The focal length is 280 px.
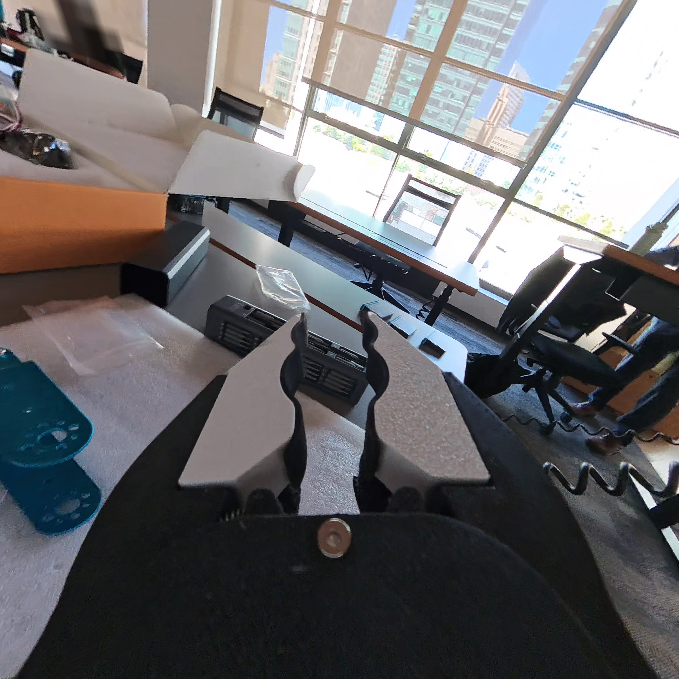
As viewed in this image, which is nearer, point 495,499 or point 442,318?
point 495,499

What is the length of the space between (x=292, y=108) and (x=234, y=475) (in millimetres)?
4298

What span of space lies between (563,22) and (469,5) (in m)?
0.78

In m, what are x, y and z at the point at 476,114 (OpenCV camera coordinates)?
(1.294, -2.134, 2.697)

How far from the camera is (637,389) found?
2.35 meters

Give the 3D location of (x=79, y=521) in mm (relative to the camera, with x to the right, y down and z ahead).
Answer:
(-125, 88, 138)

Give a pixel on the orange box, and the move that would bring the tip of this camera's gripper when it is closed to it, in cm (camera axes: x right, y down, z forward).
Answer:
[73, 224], offset (-26.2, -10.1, 13.0)

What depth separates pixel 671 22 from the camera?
2.06 metres

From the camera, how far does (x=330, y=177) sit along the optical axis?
3.48 metres

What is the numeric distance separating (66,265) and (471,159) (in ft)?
11.34

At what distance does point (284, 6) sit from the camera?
117.48 inches

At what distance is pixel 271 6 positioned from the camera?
119.11 inches

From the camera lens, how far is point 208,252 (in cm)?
45.9

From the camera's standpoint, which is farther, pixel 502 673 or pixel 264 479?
pixel 264 479

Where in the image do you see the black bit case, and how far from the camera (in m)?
(242,327), 0.274 m

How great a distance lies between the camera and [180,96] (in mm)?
3547

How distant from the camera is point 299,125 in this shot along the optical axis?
3380mm

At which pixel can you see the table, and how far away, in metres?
(323, 279), 0.554 metres

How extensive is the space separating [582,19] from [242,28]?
3.30 meters

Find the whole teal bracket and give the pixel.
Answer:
(40, 455)

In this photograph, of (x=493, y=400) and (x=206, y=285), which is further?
(x=493, y=400)
